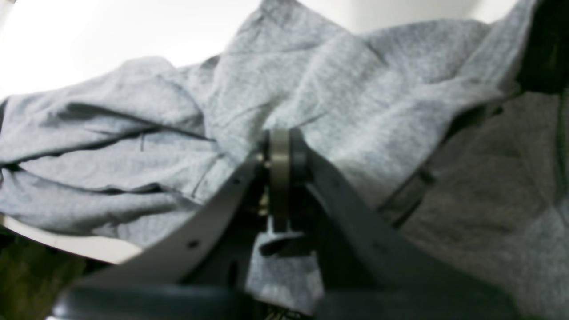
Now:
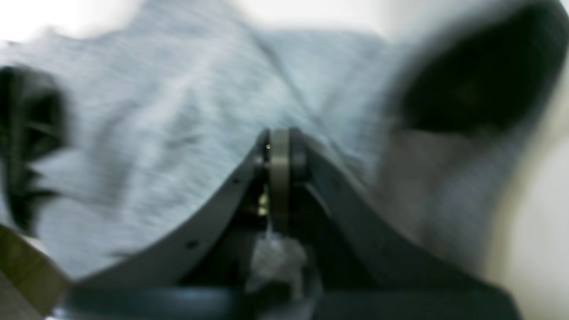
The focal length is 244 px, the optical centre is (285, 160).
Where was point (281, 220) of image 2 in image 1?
on the gripper
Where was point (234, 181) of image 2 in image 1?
on the gripper
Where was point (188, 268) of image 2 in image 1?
on the gripper
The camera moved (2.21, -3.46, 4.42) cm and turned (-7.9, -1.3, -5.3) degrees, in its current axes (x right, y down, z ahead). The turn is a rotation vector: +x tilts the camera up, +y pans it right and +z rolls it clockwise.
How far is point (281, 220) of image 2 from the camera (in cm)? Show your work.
Match in image 1: it moves with the camera, so can't triangulate
Estimated depth ~ 10.2 cm
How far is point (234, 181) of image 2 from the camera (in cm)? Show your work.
Match in image 1: it moves with the camera, so can't triangulate
Estimated depth ~ 8.5 cm
